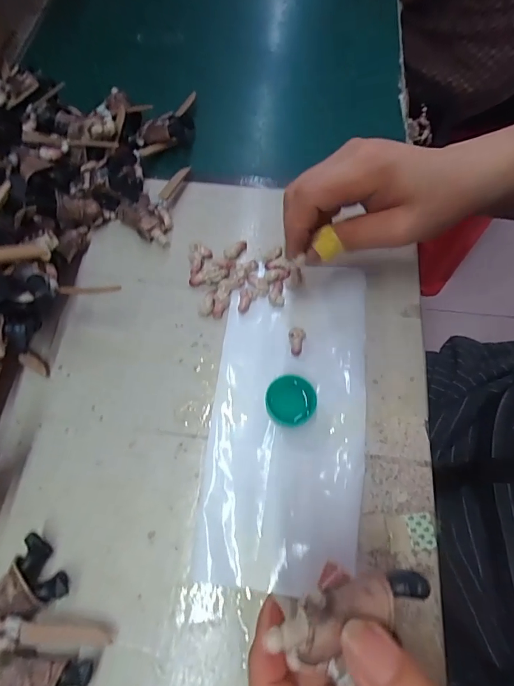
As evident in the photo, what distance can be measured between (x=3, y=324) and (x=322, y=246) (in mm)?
200

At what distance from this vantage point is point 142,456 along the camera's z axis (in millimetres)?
253

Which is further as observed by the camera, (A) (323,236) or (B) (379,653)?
(A) (323,236)

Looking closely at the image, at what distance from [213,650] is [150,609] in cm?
4.0

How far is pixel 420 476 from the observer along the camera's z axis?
0.818ft

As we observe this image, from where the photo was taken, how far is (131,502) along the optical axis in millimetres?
243

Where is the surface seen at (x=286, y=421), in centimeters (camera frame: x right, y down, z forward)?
(1.8, 4.9, 25.3)

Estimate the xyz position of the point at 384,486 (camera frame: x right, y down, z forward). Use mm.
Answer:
(78, 88, 247)

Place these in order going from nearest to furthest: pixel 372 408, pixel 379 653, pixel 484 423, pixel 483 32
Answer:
pixel 379 653 < pixel 372 408 < pixel 484 423 < pixel 483 32

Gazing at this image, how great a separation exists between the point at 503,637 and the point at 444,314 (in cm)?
95.6

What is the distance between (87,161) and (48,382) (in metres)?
0.180

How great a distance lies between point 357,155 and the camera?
219 millimetres

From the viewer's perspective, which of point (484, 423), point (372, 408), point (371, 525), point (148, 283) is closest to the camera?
point (371, 525)

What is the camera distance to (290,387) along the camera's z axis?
25.8cm

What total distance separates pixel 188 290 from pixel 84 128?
0.485 ft

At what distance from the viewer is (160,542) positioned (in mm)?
234

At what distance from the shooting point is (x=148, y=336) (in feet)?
0.932

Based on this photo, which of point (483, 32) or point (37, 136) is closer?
point (37, 136)

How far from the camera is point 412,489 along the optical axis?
247 millimetres

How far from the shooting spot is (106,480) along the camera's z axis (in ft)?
0.808

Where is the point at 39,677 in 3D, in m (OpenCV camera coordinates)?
(-0.107, 0.163, 0.196)

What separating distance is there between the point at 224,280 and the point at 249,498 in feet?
0.494

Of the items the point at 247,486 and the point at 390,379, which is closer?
the point at 247,486
